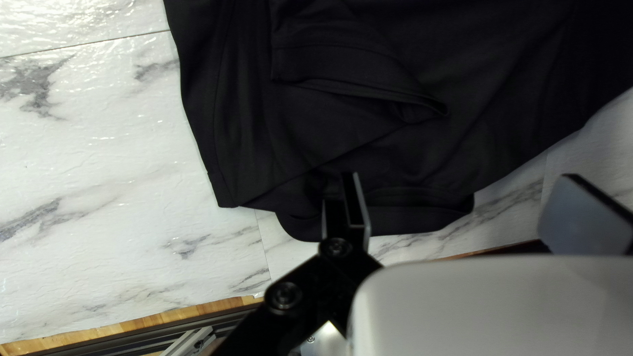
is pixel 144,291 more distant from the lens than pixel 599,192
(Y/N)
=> Y
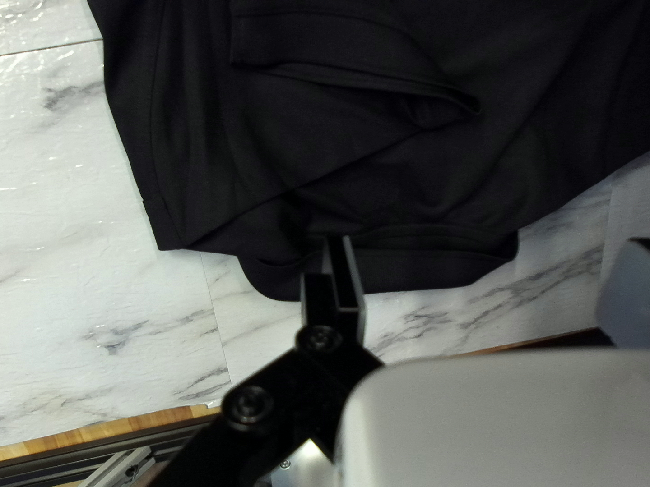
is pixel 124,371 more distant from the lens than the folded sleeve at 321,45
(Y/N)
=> Y
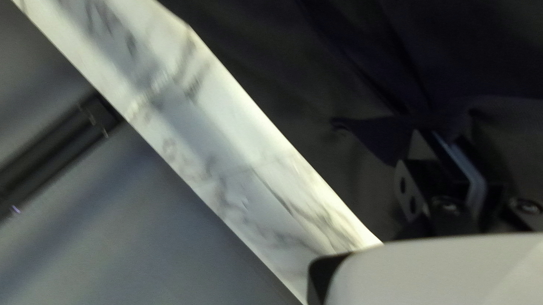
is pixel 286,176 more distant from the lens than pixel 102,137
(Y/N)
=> N
